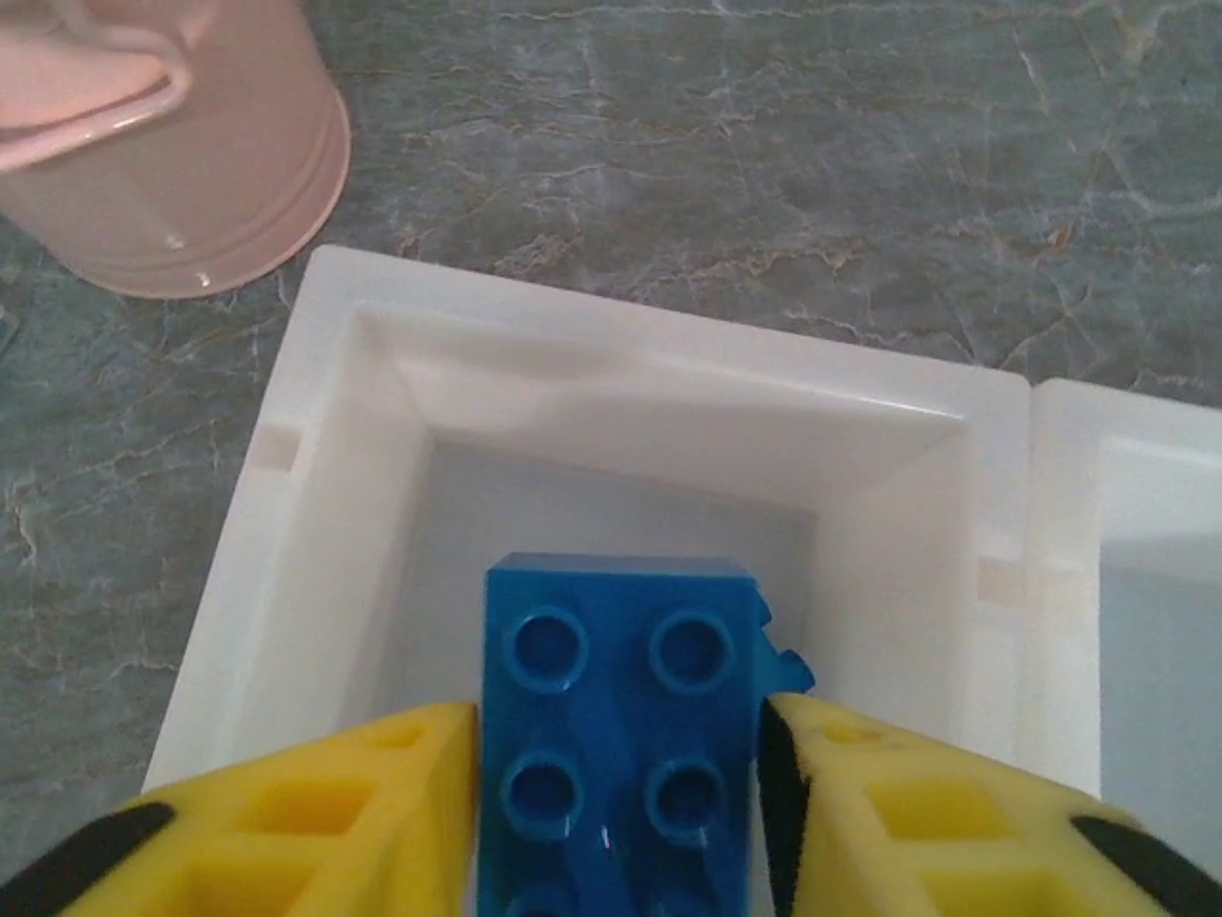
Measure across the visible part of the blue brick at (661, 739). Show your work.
Real size ≈ 3.1 cm
Edge pixels: (482, 734), (759, 742)
Size in the image = √((759 − 482)² + (742 − 734)²) = 277 px
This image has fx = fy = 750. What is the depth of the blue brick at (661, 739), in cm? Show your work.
Distance = focal length × real size / size in the image = 750 × 3.1 / 277 = 8.4 cm
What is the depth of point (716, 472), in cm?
16.0
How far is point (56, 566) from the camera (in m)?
0.183
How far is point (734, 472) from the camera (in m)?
0.158
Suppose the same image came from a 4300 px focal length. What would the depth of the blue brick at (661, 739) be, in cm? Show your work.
Distance = focal length × real size / size in the image = 4300 × 3.1 / 277 = 48.1 cm
